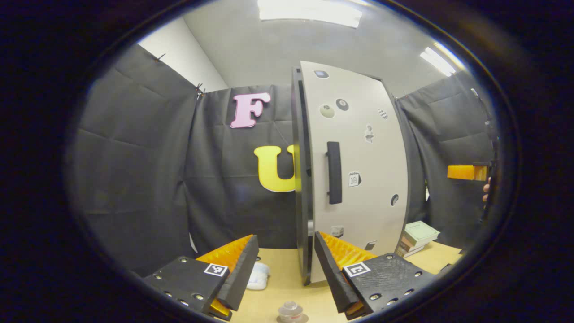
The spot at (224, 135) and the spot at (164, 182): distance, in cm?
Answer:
58.8 cm
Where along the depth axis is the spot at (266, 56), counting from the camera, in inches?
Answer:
73.2 in
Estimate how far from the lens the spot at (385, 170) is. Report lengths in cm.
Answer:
36.6 cm
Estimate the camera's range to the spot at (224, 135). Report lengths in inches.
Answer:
38.9 in
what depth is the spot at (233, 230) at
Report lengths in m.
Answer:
0.818 m
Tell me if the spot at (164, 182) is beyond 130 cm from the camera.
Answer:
nope
